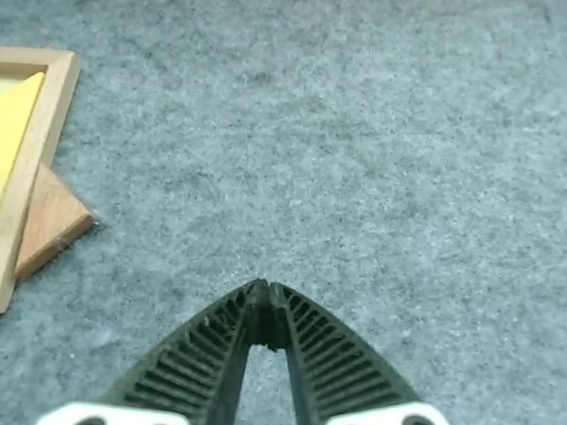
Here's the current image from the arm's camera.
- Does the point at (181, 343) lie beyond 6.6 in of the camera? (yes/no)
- no
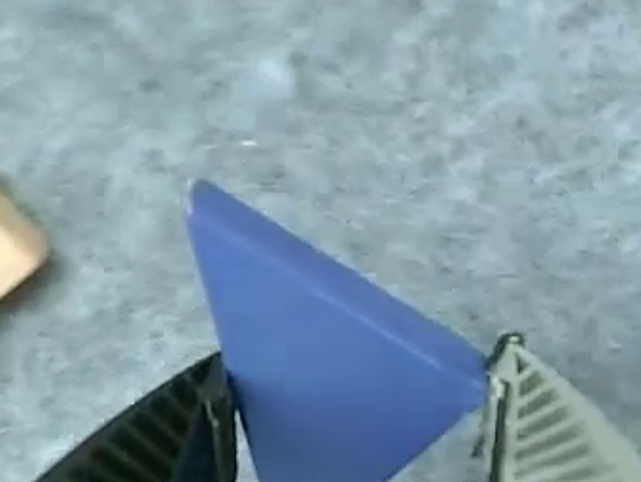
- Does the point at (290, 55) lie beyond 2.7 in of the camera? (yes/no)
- yes
